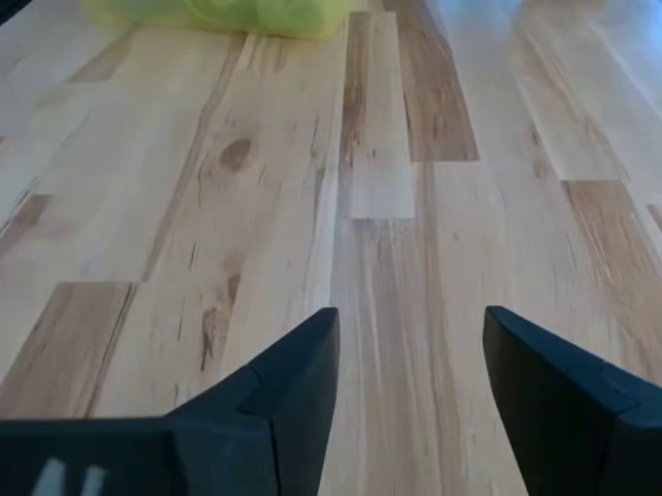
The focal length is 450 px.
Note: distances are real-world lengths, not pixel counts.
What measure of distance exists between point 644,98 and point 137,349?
353 millimetres

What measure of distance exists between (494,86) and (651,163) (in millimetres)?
119

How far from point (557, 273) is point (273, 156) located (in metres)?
0.171

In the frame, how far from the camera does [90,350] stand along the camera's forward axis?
7.53 inches

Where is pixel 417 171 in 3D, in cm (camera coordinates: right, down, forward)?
(5.0, -4.4, 25.7)

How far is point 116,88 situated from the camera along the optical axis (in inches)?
13.17

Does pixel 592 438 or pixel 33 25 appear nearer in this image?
pixel 592 438

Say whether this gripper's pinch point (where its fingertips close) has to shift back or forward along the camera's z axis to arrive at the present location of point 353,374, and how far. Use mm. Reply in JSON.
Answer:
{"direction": "forward", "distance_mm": 69}

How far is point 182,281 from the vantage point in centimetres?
21.2

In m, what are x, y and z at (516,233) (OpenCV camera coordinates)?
(0.094, -0.007, 0.220)

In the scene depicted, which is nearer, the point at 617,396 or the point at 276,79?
the point at 617,396

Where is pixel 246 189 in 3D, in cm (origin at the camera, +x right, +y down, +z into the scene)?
(-4.6, -3.3, 25.4)

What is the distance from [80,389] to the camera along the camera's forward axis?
7.08 inches

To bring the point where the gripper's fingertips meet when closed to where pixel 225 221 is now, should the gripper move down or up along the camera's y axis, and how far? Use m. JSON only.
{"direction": "up", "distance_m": 0.033}

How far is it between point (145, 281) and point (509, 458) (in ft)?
0.559

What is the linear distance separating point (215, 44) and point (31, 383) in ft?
0.965

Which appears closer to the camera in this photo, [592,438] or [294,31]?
[592,438]

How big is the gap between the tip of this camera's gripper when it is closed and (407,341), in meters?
0.080

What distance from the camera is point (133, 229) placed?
0.237m

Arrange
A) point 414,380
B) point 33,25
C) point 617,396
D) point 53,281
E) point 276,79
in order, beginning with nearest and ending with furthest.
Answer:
point 617,396, point 414,380, point 53,281, point 276,79, point 33,25

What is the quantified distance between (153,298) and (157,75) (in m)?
0.211

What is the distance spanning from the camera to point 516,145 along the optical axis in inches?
10.56

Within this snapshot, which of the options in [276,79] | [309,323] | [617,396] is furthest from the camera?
[276,79]

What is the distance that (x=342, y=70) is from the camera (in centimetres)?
34.0

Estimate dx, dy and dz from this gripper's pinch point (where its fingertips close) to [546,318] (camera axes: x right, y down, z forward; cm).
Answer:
(7.3, 1.2, 7.9)

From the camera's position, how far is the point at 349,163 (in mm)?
265

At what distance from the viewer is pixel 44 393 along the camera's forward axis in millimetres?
180
